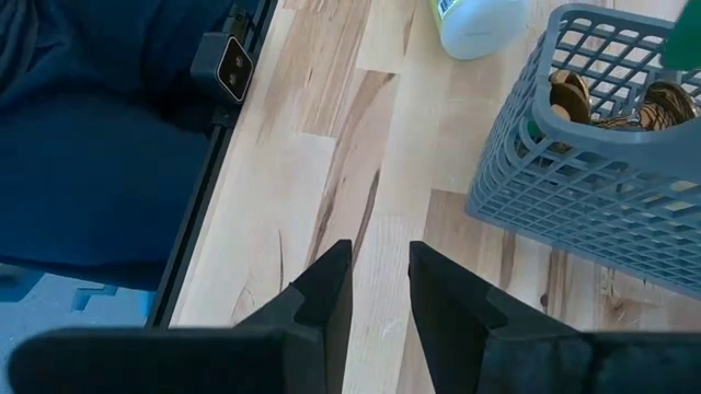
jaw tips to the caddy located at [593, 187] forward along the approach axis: 2.0 in
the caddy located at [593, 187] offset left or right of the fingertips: 3.8 in to the right
